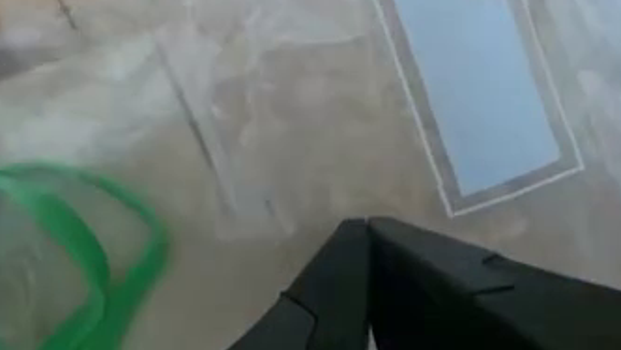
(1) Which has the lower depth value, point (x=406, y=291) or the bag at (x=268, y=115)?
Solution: Going with point (x=406, y=291).
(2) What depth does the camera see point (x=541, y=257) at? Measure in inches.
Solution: Looks like 4.7 in.
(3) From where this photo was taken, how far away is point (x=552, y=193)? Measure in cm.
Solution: It's about 11.9 cm away.
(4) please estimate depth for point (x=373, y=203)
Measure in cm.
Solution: I'd estimate 11.5 cm.
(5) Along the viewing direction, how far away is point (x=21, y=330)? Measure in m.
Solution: Roughly 0.108 m from the viewpoint.
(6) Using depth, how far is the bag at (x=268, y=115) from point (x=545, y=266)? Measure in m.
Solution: roughly 0.060 m
